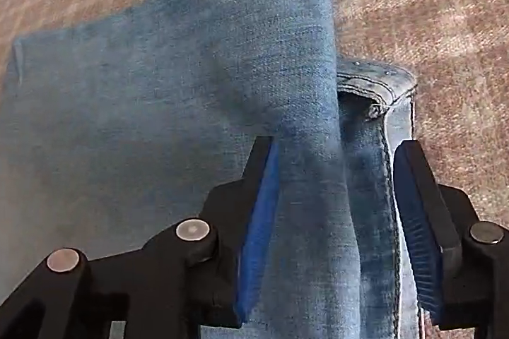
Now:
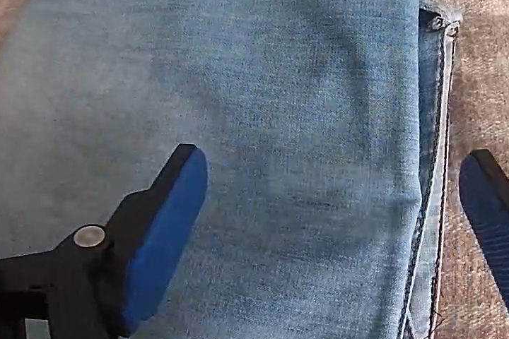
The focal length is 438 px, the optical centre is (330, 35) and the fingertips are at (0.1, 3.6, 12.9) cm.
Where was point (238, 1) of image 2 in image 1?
[164, 110]
